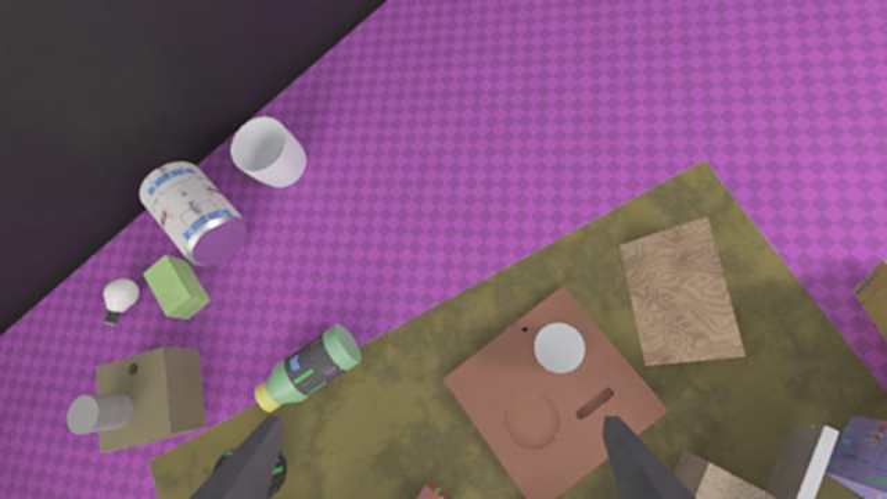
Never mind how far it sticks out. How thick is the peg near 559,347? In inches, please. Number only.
1.7
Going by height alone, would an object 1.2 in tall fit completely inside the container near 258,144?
yes
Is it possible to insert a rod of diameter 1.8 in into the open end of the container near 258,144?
yes
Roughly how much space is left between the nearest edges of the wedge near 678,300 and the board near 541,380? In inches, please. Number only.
0.5
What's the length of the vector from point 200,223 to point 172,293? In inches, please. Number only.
3.8
